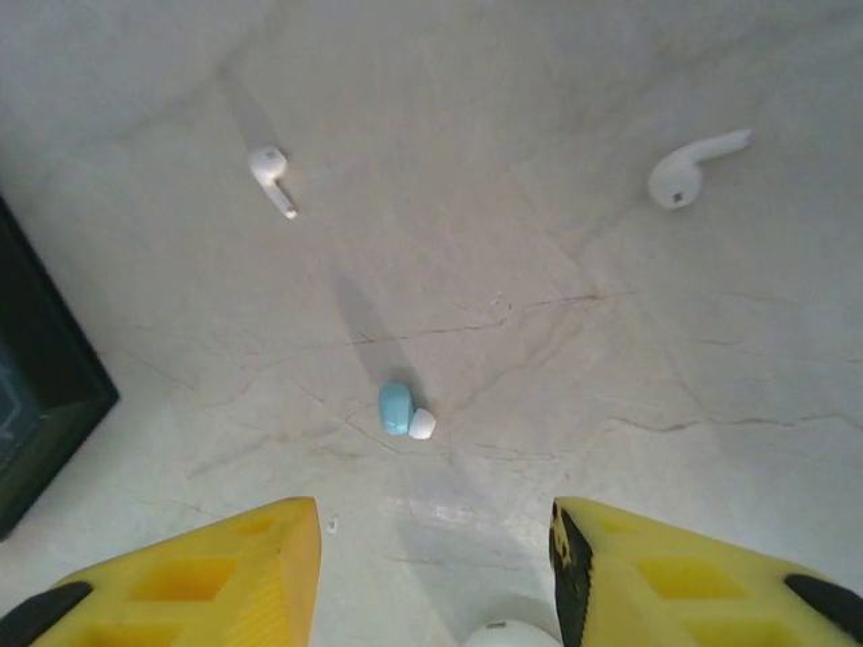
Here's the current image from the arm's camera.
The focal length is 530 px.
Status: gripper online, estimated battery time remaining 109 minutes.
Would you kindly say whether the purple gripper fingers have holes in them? The fingers are yellow, with holes.
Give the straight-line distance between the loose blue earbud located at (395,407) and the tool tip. around 12.4 cm
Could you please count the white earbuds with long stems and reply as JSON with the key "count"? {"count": 2}
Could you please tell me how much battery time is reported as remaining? 109 minutes
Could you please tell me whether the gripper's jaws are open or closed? They are open.
